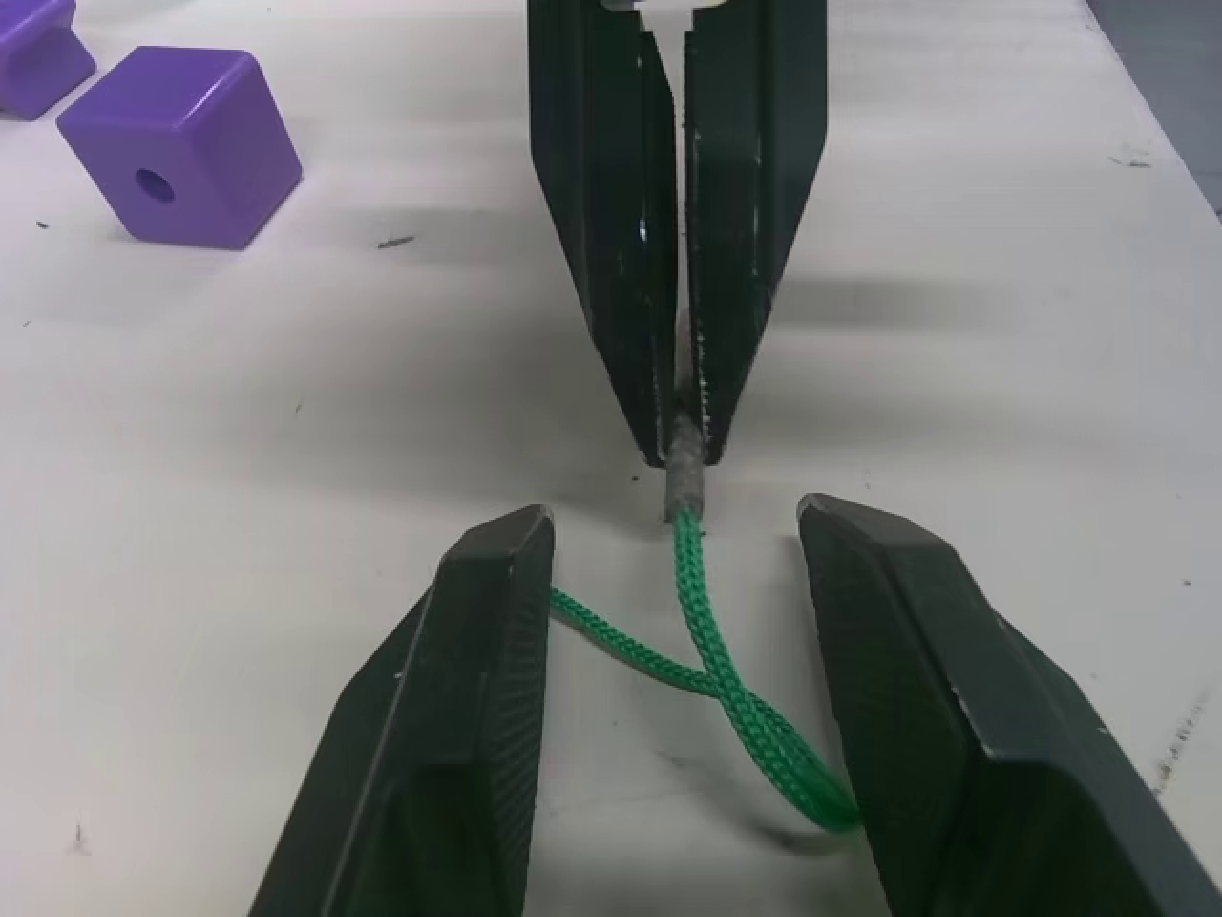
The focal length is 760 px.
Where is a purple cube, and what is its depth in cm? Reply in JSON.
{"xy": [180, 134], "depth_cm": 14.2}
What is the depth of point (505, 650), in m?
0.068
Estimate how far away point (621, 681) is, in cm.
9.5
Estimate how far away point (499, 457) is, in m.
0.118
